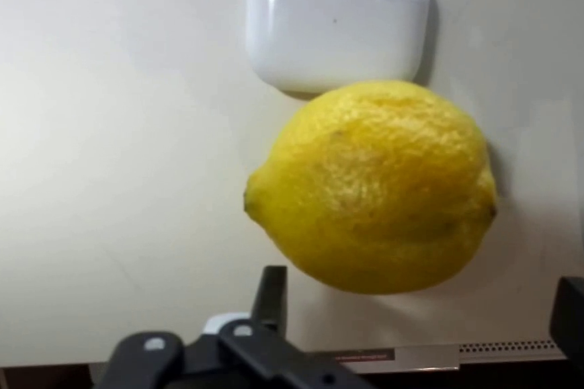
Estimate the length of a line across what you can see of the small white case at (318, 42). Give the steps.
Actual span ≈ 6.0 cm
Opposite edges: (244, 42), (424, 42)
Span in pixels = 424 - 244 = 180 px
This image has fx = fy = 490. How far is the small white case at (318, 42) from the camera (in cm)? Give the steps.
Distance = focal length * actual span / span in pixels = 490 * 6.0 / 180 = 16.3 cm
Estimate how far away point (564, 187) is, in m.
0.188
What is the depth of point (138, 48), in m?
0.178
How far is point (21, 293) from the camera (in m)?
0.203
